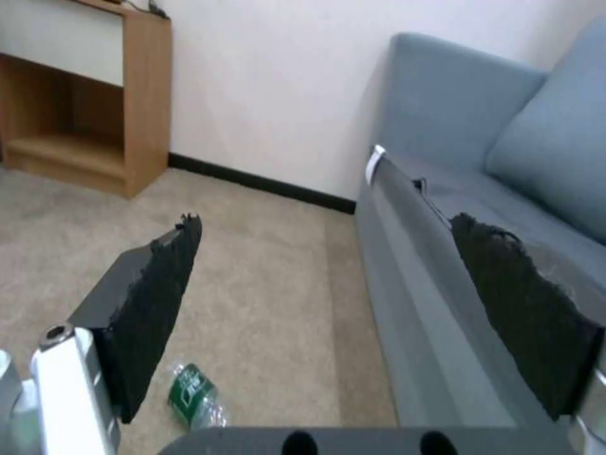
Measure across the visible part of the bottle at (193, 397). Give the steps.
True span ≈ 7.2 cm
Opposite edges: (171, 406), (216, 390)
Span in pixels = √((216 − 171)² + (406 − 390)²) = 48 px
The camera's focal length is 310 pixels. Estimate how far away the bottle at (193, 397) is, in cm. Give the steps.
Distance = focal length × true span / span in pixels = 310 × 7.2 / 48 = 46.5 cm
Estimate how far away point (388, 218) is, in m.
0.781
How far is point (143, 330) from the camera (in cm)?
8.2
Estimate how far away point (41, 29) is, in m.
0.869
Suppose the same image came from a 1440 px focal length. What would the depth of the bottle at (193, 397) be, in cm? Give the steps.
Distance = focal length × true span / span in pixels = 1440 × 7.2 / 48 = 216.0 cm
